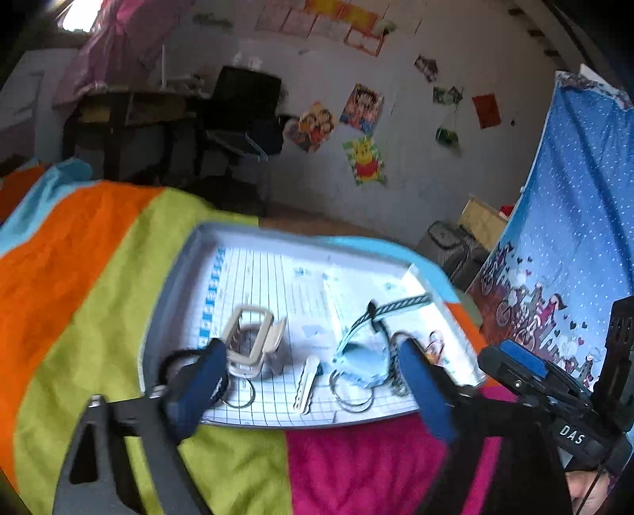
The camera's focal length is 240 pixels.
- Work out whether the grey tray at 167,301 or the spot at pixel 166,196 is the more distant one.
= spot at pixel 166,196
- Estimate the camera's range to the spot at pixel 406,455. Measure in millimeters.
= 176
